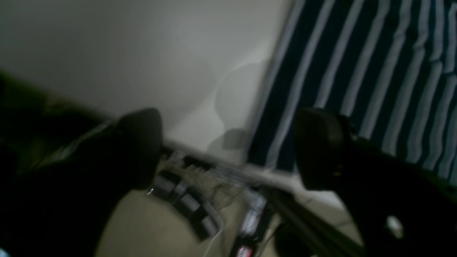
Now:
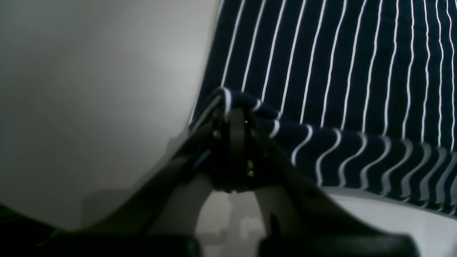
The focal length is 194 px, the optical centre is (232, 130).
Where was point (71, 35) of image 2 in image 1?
out of view
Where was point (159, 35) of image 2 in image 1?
out of view
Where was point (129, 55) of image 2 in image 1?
out of view
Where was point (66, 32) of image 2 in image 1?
out of view
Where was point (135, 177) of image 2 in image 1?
[135, 31]
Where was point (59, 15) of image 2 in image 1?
out of view
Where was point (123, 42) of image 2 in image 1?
out of view
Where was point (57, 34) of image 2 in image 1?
out of view
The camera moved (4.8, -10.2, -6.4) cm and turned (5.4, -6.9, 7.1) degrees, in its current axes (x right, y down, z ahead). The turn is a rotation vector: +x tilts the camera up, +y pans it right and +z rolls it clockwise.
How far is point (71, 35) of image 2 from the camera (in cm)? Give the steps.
In image 1: out of view, so can't triangulate
Depth ≈ 23.7 cm
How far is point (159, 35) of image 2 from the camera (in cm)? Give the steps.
In image 1: out of view, so can't triangulate
Depth ≈ 23.6 cm
